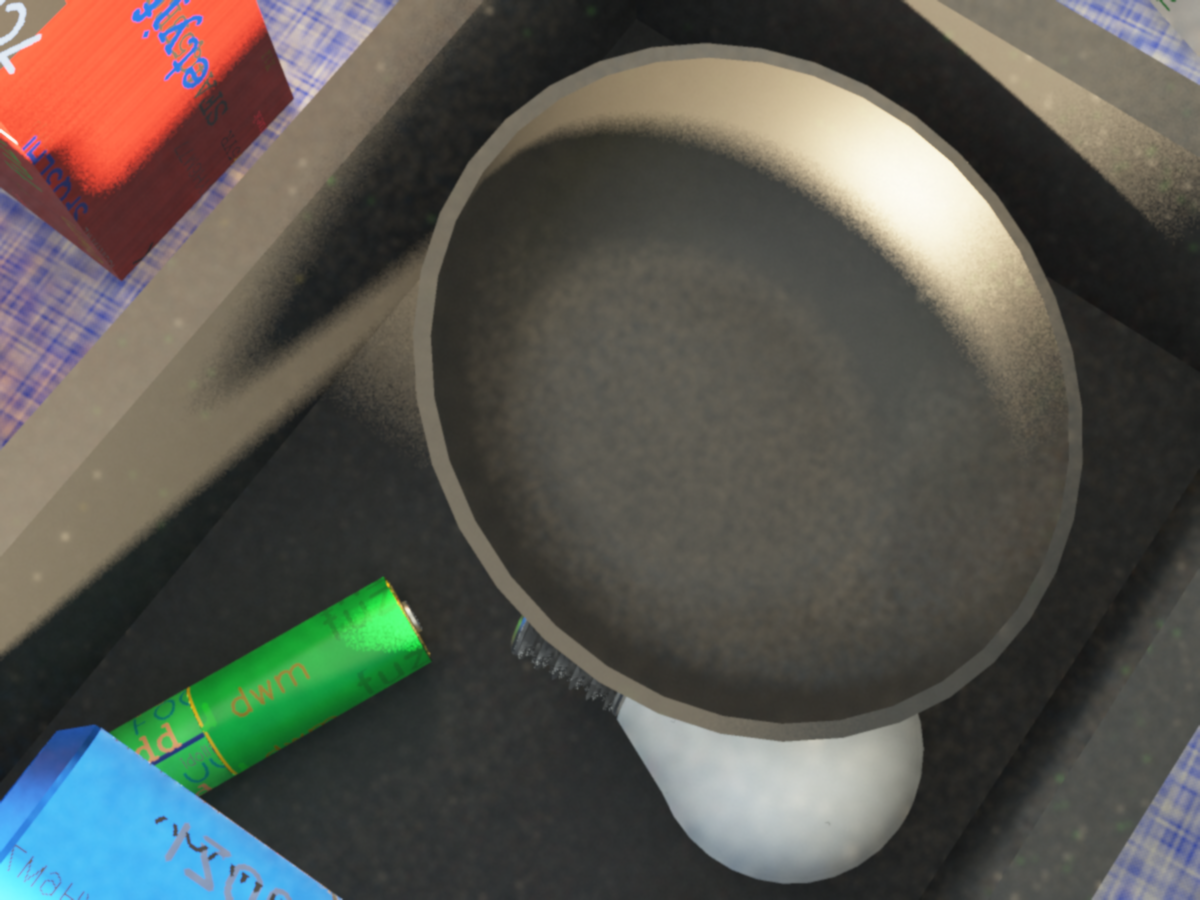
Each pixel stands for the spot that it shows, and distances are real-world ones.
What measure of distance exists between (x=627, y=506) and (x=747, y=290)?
54 mm

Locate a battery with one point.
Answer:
[280, 690]

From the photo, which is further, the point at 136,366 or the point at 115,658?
the point at 115,658

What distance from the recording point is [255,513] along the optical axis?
0.356 meters

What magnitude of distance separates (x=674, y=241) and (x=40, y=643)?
15.1cm

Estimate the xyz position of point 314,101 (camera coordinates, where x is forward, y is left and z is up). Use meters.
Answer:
(0.306, 0.056, 0.068)

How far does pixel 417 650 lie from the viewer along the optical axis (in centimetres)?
32.9

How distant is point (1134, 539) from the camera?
350 mm

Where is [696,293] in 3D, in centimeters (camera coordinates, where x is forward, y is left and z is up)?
(31.6, -1.9, 3.2)

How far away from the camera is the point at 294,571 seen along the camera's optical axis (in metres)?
0.351

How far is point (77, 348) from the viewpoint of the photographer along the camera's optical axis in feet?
1.220

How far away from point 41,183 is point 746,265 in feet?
0.495

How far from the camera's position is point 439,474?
0.256 m

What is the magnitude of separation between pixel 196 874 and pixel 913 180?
188mm

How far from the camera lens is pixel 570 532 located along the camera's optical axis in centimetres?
29.2

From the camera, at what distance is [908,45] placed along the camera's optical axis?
12.95 inches

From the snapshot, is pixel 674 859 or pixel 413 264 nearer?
pixel 674 859

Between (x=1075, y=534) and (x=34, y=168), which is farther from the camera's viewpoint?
(x=1075, y=534)
